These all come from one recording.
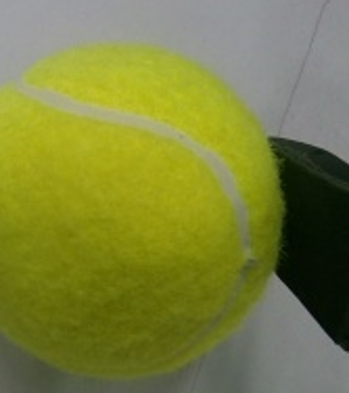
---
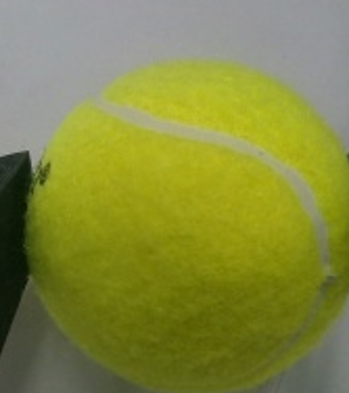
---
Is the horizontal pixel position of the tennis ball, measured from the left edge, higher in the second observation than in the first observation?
Yes
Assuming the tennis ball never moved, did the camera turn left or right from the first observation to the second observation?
Left
